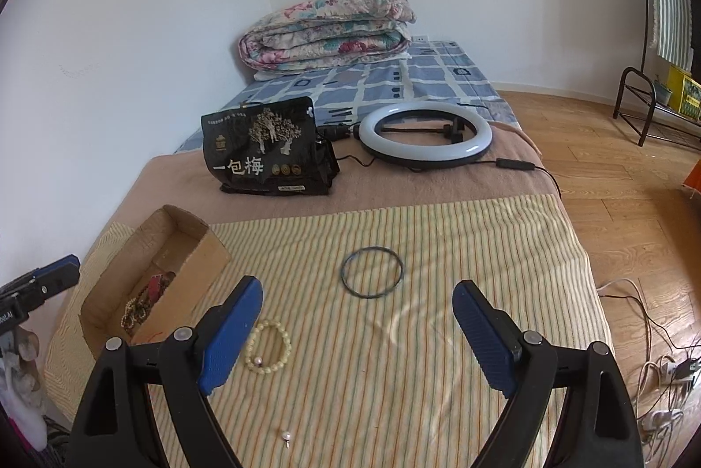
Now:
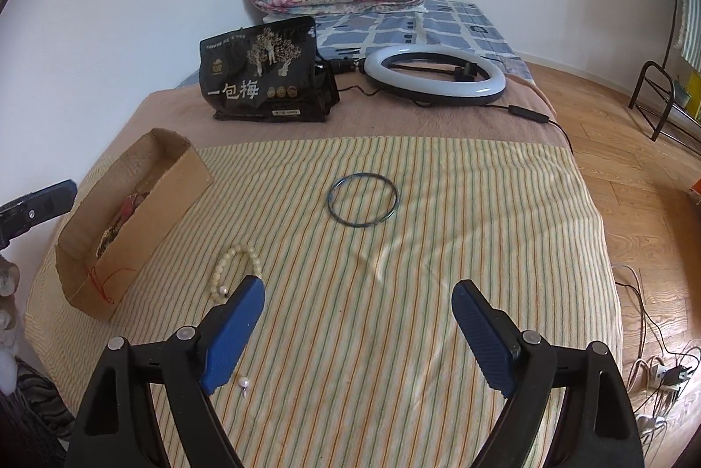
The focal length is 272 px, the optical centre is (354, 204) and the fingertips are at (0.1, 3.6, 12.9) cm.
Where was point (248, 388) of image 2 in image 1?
[290, 440]
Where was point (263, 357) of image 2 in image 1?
[301, 414]
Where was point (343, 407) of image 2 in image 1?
[374, 447]
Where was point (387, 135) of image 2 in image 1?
[387, 207]
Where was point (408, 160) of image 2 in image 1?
[408, 230]
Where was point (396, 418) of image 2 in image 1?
[418, 450]
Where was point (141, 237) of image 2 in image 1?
[169, 313]
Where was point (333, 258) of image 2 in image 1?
[352, 327]
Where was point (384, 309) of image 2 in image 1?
[400, 366]
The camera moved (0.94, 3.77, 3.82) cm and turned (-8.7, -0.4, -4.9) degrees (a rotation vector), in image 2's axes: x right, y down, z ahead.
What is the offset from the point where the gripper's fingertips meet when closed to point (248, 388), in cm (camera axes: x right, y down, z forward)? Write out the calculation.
Same point in image 1: (290, 440)
Lens distortion: too large to triangulate
Depth by eye ≈ 16.9 cm
Right of the camera ≈ -8.5 cm
Down from the camera ≈ 14.8 cm
Offset = (right, down, depth) - fingertips = (-8.5, 14.8, 16.9) - (0.1, 3.6, 12.9) = (-8.6, 11.2, 4.0) cm
Between the fingers? no
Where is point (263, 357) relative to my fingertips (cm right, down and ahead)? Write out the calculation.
Same point in image 1: (301, 414)
Lens distortion: too large to triangulate
Depth by eye ≈ 18.7 cm
Right of the camera ≈ -7.4 cm
Down from the camera ≈ 12.5 cm
Offset = (right, down, depth) - fingertips = (-7.4, 12.5, 18.7) - (0.1, 3.6, 12.9) = (-7.5, 8.9, 5.8) cm
Between the fingers? no
